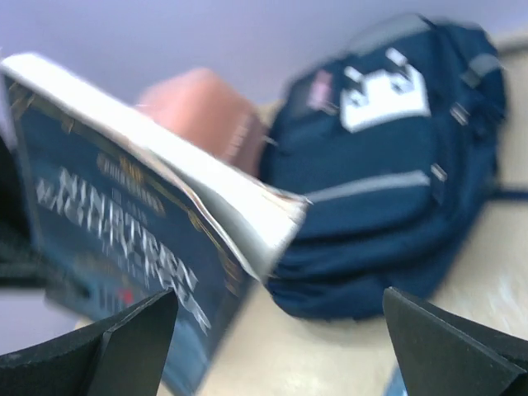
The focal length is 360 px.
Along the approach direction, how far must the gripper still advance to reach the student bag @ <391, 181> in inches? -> About 9.1 inches along the axis.
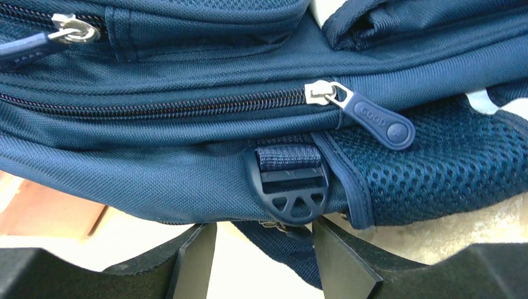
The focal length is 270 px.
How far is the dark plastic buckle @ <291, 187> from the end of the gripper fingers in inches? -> approx 1.6 inches
